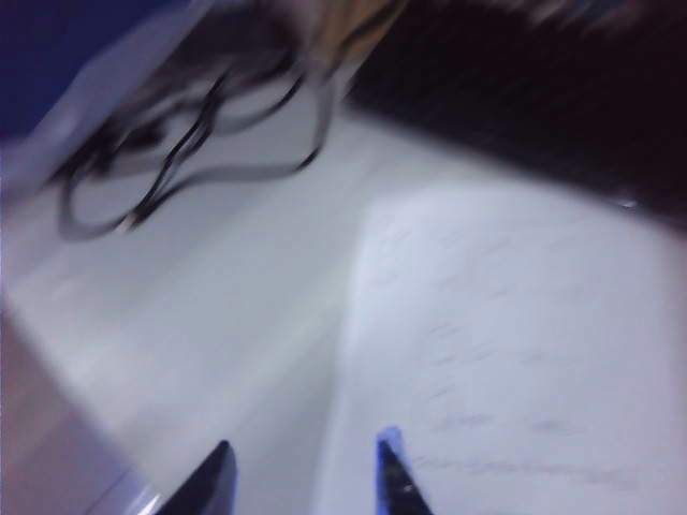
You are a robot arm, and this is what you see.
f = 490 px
**Question:** Estimate depth: the point at (474, 94). Use mm. A rough figure will do. Digits only.
**Answer:** 382

**Question:** From the camera's point of view, which is nearer: the point at (57, 174) or the point at (472, 464)?
**Answer:** point at (472, 464)

**Question:** Give me the depth of the point at (526, 119). Use mm. A rough figure will do. Digits only.
**Answer:** 362

